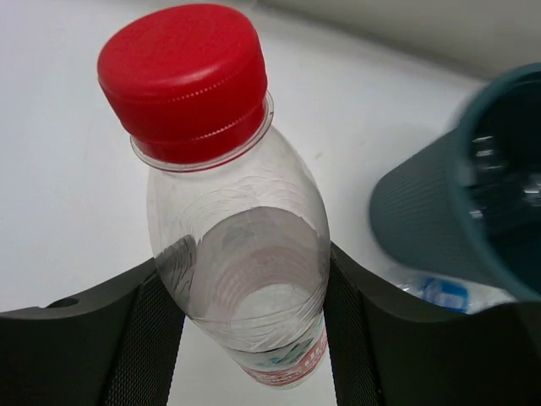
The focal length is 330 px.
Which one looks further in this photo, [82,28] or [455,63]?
[455,63]

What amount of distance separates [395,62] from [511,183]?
283 mm

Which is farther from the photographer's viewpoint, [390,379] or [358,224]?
[358,224]

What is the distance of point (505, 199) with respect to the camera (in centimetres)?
40.5

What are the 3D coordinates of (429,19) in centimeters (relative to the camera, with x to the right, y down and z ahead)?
(24.8, -29.4, 50.9)

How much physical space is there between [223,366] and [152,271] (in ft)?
1.324

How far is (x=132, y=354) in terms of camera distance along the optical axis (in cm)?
8.1

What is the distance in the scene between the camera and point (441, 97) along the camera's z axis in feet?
1.844

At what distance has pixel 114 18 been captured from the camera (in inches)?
19.90

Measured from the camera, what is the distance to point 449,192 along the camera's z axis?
28.3 centimetres

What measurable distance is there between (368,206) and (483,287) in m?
0.227

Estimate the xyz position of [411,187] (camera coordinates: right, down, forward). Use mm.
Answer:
(158, -23, 371)

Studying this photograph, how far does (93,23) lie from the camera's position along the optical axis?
50.0cm

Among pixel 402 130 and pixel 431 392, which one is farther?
pixel 402 130

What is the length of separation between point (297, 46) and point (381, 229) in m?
0.325

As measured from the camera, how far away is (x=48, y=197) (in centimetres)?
45.8

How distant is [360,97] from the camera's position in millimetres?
541

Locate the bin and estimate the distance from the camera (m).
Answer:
(439, 220), 0.314 m

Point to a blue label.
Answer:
[444, 293]

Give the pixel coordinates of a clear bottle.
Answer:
[232,228]
